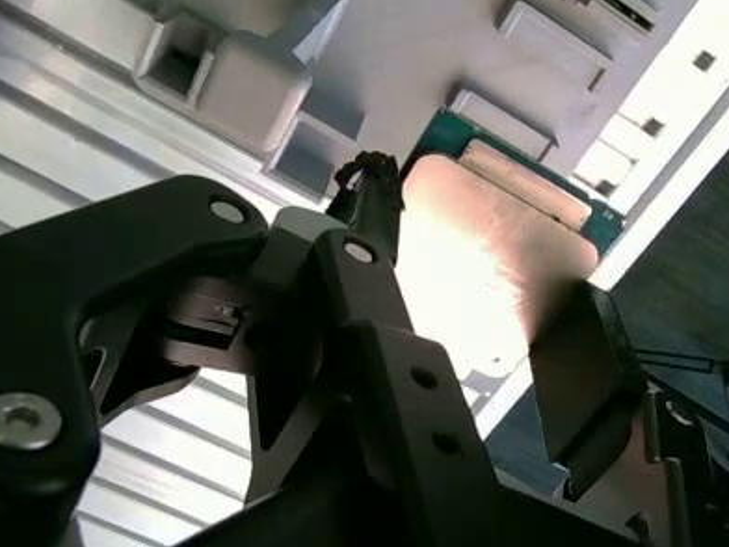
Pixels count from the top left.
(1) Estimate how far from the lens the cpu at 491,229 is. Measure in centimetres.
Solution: 14.9 cm
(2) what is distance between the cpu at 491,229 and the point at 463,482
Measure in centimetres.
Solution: 8.1 cm
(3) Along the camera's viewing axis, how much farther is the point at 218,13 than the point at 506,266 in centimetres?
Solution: 21.2 cm
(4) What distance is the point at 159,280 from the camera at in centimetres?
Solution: 9.5 cm
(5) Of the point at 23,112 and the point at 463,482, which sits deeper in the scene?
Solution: the point at 23,112
